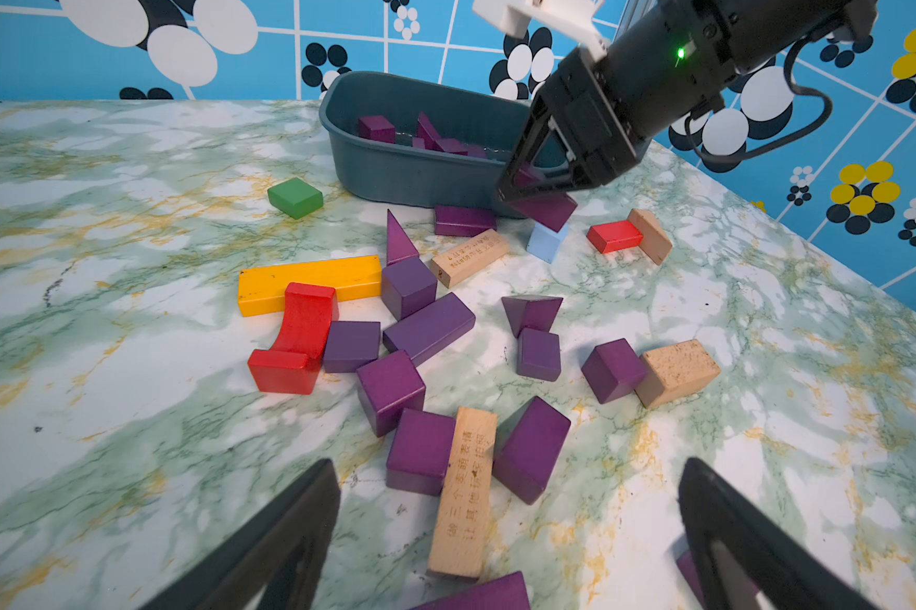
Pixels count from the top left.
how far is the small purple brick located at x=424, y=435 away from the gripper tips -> 10.0 centimetres
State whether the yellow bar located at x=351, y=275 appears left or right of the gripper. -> Left
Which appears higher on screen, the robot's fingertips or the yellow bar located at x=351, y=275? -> The yellow bar located at x=351, y=275
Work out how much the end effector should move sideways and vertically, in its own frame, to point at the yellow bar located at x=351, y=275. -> 11.2 centimetres to the left, then 2.8 centimetres down
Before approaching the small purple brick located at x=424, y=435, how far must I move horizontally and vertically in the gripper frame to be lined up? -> 4.1 centimetres to the left, then 6.3 centimetres down
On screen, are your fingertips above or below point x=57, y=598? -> Above
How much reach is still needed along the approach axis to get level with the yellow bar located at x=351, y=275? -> 17.2 centimetres
